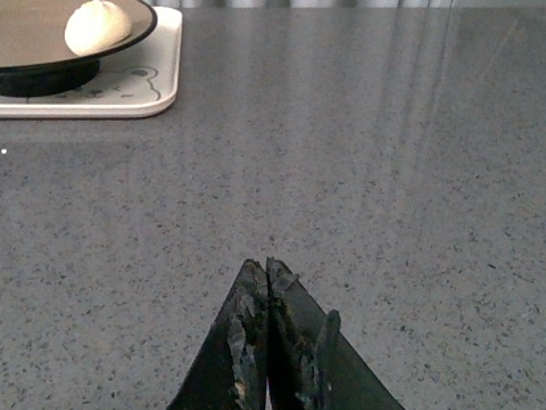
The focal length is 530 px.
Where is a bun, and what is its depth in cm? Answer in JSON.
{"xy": [98, 28], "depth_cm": 45.1}
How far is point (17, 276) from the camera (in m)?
0.273
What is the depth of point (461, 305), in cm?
25.9
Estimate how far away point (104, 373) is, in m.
0.223
